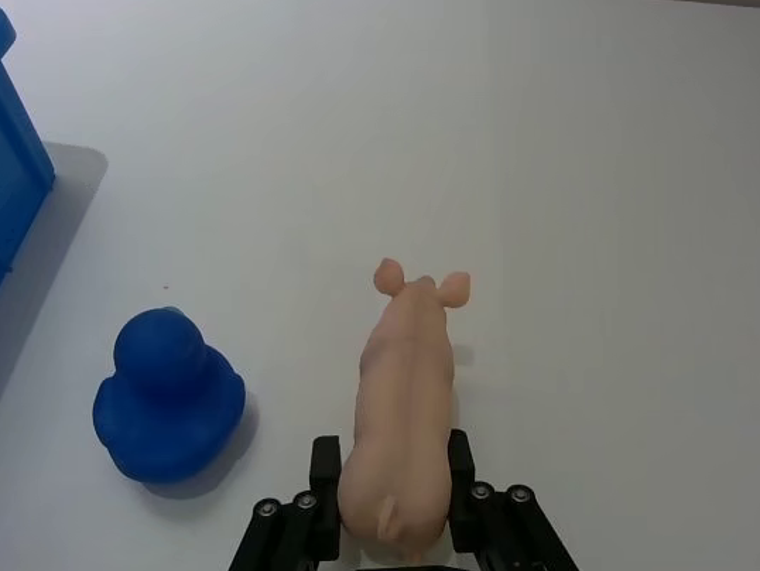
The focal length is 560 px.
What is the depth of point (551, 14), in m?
0.372
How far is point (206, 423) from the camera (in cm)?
17.3
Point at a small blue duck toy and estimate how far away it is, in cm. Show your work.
Pixel: (170, 407)
Endpoints: (114, 350), (213, 458)
Apparent size = sqrt((213 - 114)^2 + (458 - 350)^2) = 147 px
Real size ≈ 4.4 cm
Depth = focal length * real size / apparent size = 560 * 4.4 / 147 = 16.8 cm
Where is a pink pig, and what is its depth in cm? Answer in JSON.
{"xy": [396, 478], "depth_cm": 14.7}
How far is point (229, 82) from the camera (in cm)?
30.9
